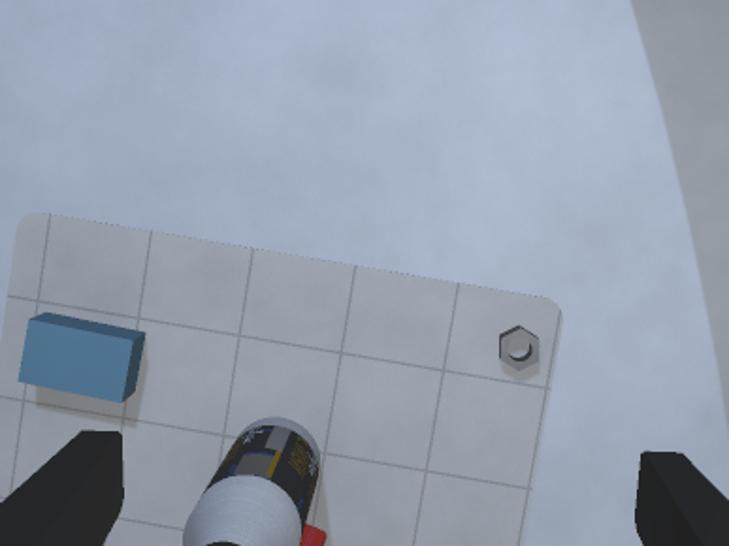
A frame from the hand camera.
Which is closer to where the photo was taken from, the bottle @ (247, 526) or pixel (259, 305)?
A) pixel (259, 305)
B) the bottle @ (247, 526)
B
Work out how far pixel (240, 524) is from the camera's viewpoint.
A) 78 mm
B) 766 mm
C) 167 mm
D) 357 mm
D
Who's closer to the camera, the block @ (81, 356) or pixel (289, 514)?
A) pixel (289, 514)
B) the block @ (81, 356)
A
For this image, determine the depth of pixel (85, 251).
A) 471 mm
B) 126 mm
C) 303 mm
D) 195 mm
A
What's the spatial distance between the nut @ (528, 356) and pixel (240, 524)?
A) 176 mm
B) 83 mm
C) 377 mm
A
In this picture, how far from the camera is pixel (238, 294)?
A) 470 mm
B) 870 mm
A
